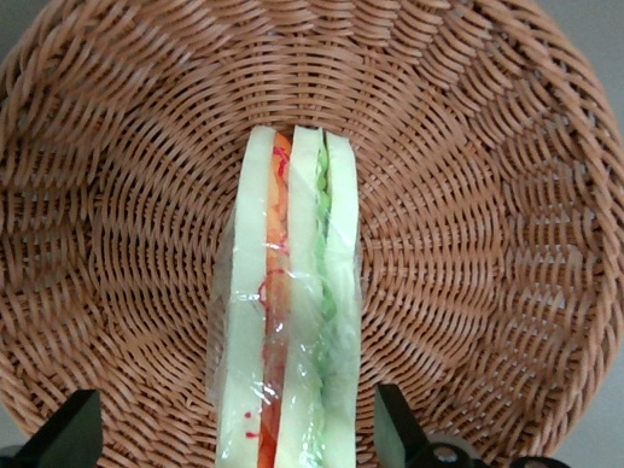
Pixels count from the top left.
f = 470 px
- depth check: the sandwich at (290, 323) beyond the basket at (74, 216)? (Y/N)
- N
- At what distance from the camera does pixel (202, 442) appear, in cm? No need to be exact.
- Approximately 26 cm.
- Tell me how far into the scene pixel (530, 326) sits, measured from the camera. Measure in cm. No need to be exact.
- I'd say 23 cm.
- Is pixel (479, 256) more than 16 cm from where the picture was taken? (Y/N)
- Y
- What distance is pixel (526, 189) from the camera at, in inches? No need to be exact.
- That's 9 in.
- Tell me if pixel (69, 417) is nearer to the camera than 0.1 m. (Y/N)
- N
